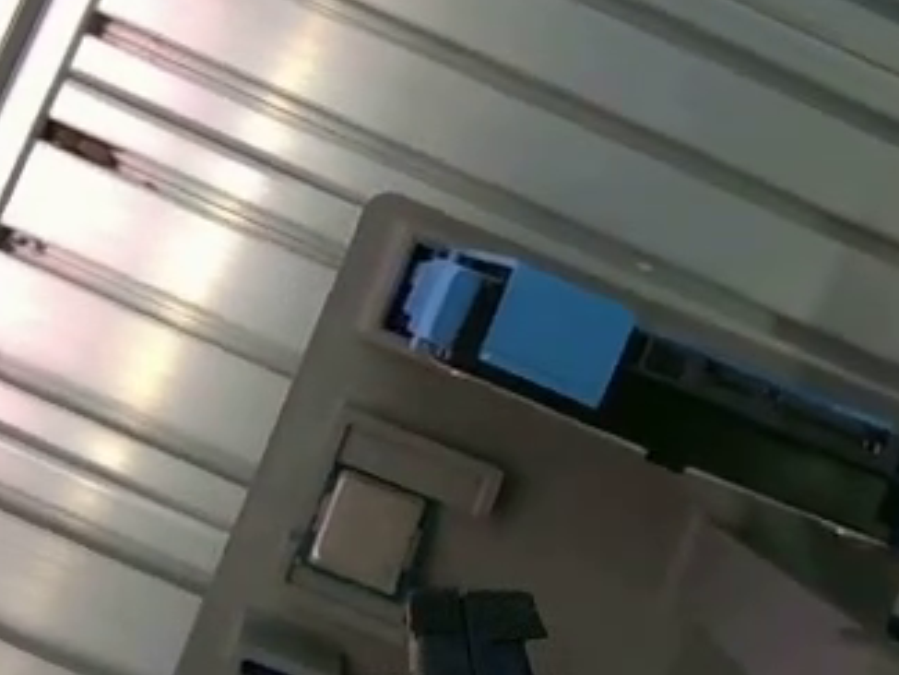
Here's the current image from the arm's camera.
The camera depth at the small square chip @ (363, 529) is 35.7 centimetres.
To fit around the small square chip @ (363, 529), the fingers should spread 3.2 centimetres.
In terms of distance to the camera, between the grey holder @ (623, 513) and the disk @ (764, 419) the larger belongs to the grey holder.
The distance from the small square chip @ (363, 529) to the disk @ (764, 419) is 17.0 centimetres.
